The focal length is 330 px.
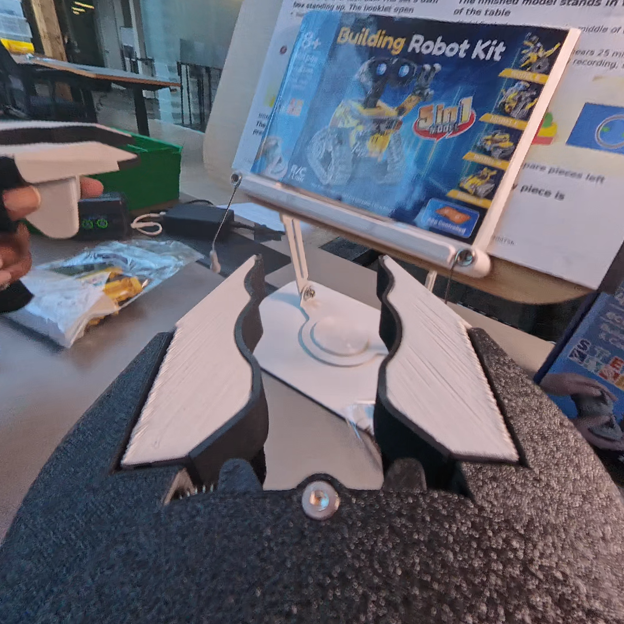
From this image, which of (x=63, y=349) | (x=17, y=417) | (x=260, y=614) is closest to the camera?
(x=260, y=614)

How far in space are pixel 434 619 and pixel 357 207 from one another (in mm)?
216

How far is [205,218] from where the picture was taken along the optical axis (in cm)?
54.0

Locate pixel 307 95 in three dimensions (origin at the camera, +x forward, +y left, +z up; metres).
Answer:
(0.239, 0.003, 0.168)

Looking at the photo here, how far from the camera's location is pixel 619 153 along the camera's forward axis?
16.2 centimetres

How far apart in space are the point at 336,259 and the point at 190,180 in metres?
3.050

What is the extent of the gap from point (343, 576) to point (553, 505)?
38 millimetres

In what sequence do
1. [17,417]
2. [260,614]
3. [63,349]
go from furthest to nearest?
[63,349] > [17,417] > [260,614]

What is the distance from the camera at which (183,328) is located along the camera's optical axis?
9.5 cm

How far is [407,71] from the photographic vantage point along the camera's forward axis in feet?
0.673

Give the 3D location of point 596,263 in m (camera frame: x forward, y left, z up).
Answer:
(0.170, -0.155, 0.028)

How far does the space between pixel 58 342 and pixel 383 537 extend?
14.17 inches

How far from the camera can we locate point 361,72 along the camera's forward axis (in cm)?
21.9

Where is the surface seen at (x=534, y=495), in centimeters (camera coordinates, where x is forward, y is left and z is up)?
(5.7, -3.8, -3.1)

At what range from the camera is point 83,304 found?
32.5cm

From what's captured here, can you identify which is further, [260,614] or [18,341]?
[18,341]

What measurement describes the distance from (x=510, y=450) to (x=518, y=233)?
0.546ft

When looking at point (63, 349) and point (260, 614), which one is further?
point (63, 349)

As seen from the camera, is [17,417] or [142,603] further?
[17,417]

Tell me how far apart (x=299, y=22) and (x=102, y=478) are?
32.5 cm

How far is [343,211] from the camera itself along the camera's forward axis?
0.222 m

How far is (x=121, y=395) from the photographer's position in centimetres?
7.6

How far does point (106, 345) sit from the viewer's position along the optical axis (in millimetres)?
329
